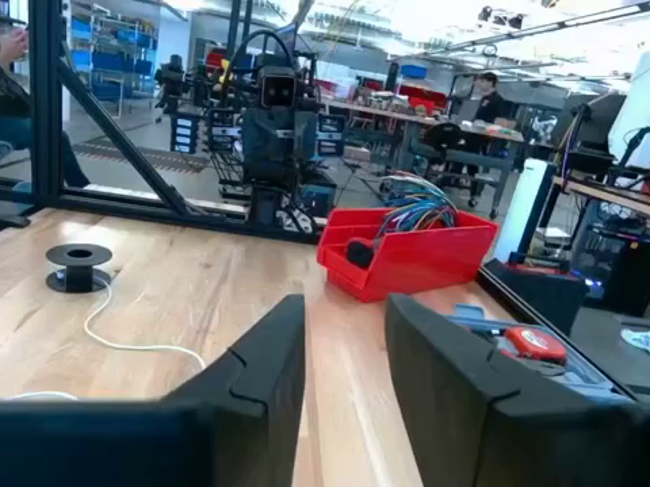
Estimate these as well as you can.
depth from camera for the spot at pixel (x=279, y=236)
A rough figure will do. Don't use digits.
seventy-four centimetres

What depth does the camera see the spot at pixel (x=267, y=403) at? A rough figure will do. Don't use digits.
six centimetres

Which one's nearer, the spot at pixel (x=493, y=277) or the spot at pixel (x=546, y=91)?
the spot at pixel (x=493, y=277)

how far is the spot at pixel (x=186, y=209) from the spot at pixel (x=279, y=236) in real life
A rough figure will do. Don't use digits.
sixteen centimetres

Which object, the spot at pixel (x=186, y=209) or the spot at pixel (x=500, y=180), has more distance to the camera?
the spot at pixel (x=500, y=180)

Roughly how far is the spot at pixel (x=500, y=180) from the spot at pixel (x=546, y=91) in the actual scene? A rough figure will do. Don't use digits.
one hundred three centimetres

